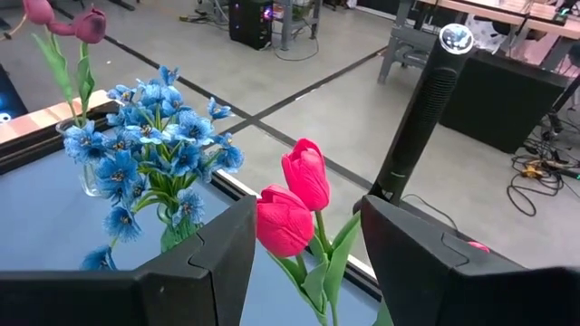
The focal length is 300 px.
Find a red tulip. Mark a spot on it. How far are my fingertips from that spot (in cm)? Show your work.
Where the fingertips would meet: at (316, 209), depth ≈ 10.9 cm
Red tulip: at (285, 232), depth ≈ 15.3 cm
Forward = object depth - fingertip depth = 15.3 - 10.9 = 4.4 cm
Right of the fingertips ≈ -1.2 cm
Down from the fingertips ≈ 1.9 cm
Straight-line distance = √(forward² + right² + down²) = √(4.4² + (-1.2)² + 1.9²) = 4.9 cm
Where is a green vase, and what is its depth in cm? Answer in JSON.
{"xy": [176, 234], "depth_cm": 39.0}
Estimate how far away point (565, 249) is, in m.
1.633
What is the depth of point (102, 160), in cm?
22.3
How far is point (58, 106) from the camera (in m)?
0.740
